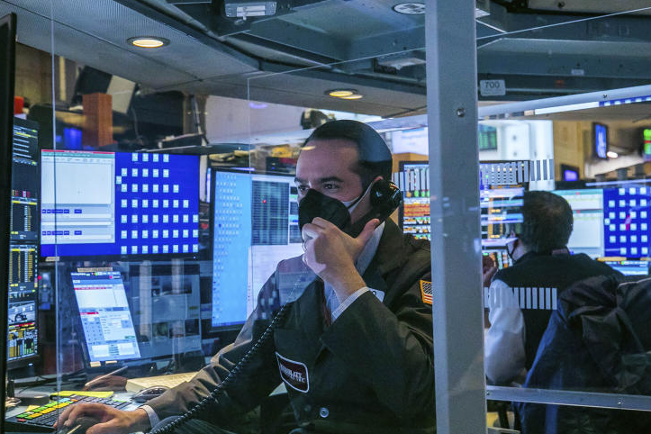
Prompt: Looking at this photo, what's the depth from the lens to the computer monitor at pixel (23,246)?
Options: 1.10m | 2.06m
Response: 2.06m

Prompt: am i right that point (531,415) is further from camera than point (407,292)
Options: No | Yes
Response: Yes

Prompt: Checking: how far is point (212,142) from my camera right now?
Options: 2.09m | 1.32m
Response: 1.32m

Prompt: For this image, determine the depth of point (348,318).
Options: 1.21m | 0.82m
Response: 1.21m

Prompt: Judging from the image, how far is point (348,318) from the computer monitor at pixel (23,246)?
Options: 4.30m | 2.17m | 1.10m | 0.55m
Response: 1.10m

